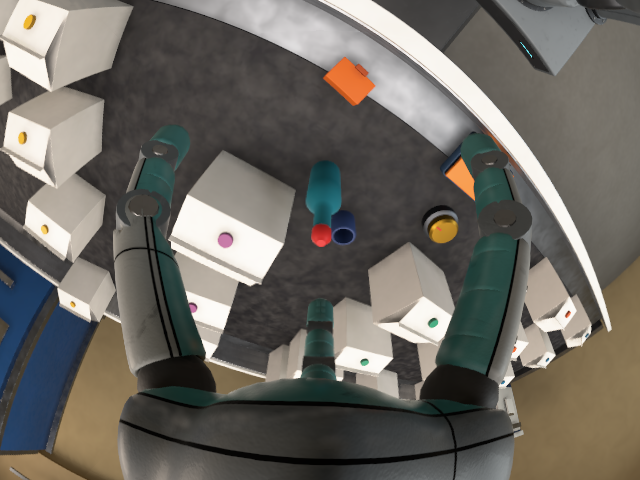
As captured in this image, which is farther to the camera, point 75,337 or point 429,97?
point 75,337

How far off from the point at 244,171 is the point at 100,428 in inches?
170.36

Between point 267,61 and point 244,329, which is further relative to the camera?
point 244,329

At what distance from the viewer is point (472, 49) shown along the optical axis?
100.5 cm

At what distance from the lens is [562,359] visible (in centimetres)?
266.1

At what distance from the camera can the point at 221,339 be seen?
137.6cm

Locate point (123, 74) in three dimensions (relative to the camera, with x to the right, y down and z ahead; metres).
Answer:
(-0.503, -0.424, 0.458)

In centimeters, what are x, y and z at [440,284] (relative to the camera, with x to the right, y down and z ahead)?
(38.5, 14.2, 78.6)

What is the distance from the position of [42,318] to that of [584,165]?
4.061 metres

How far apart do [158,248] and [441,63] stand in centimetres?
48.7

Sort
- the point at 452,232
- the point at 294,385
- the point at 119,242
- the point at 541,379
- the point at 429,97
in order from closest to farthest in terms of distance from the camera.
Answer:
the point at 294,385 < the point at 119,242 < the point at 429,97 < the point at 452,232 < the point at 541,379

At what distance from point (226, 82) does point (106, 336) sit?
4.487 metres

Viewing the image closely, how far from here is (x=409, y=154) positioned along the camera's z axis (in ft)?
1.994

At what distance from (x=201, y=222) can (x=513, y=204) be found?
51.7cm

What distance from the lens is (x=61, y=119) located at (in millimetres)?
373

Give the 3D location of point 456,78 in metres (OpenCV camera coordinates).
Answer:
(0.239, -0.282, 0.365)

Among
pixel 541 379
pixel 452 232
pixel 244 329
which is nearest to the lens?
pixel 452 232

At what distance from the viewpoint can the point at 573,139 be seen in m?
1.207

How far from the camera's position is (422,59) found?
35.2 centimetres

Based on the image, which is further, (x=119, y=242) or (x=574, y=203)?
(x=574, y=203)

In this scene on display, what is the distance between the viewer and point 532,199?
0.670m

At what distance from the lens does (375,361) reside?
0.910m

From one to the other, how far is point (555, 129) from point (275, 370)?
2324 millimetres
